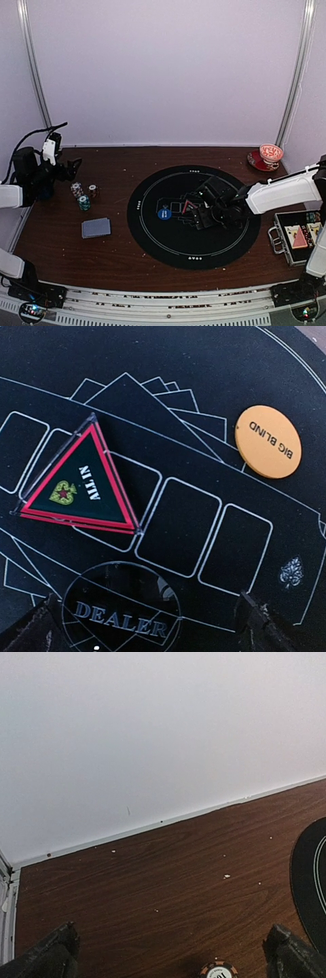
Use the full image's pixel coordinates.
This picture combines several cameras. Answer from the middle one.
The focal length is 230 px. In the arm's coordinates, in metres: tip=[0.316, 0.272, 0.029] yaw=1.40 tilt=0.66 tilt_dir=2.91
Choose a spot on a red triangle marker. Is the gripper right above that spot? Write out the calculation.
Red triangle marker: pixel (79, 489)
Spot straight below the gripper: (149, 602)
Offset right in the picture: about -0.035 m
Offset up in the picture: about 0.058 m
Picture right, in the arm's axes = (cos(yaw), sin(yaw)) = (cos(1.40), sin(1.40)) = (0.170, 0.985)
Picture up, in the arm's axes = (-sin(yaw), cos(yaw)) = (-0.985, 0.170)
Move = offset right * picture right + offset up * picture up = -0.035 * (0.170, 0.985) + 0.058 * (-0.985, 0.170) = (-0.063, -0.025) m
Target = tip + move = (0.316, 0.272) + (-0.063, -0.025) = (0.253, 0.247) m
Distance to move = sqrt((-0.063)^2 + (-0.025)^2) = 0.068 m
Lined up (within 0.02 m)? 0.068 >= 0.02, so no
